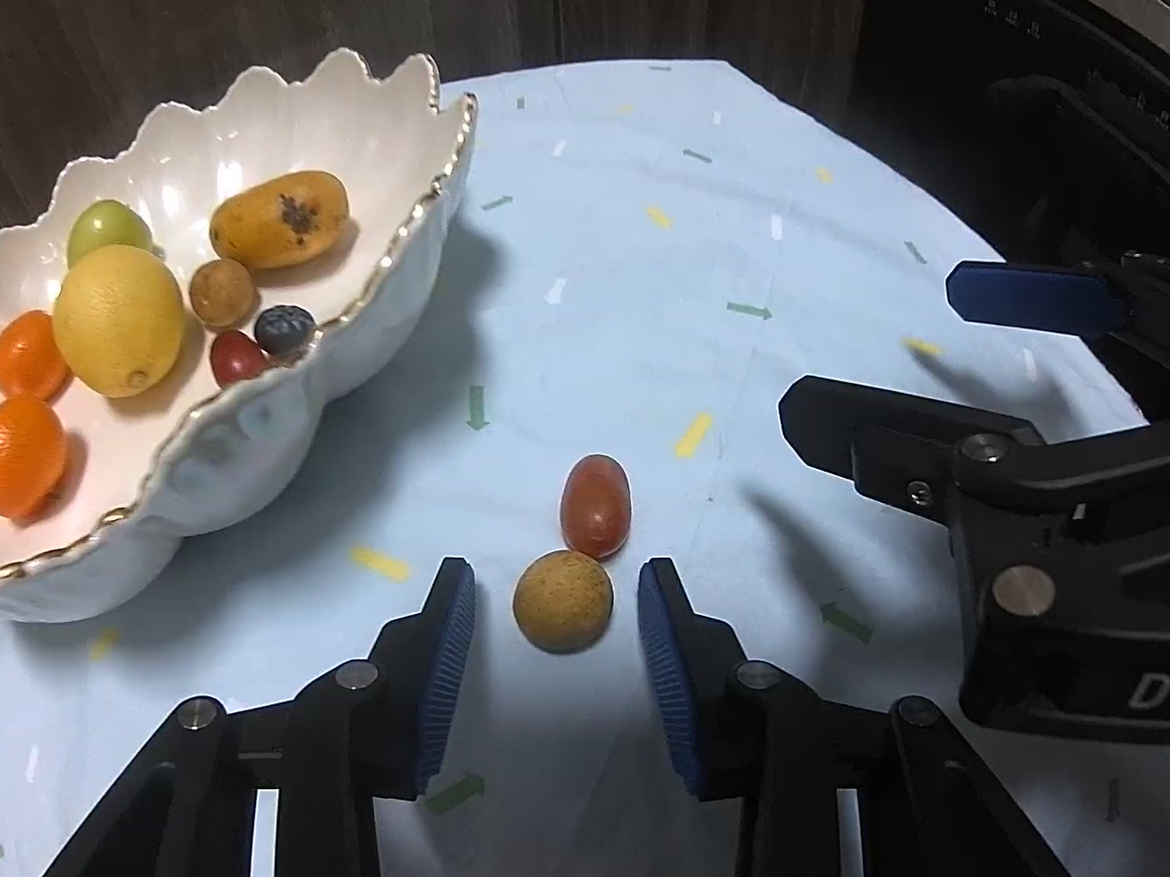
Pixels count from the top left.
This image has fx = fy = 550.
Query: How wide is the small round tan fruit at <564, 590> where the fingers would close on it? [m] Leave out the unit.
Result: 0.022
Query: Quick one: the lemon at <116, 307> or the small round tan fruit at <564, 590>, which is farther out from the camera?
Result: lemon
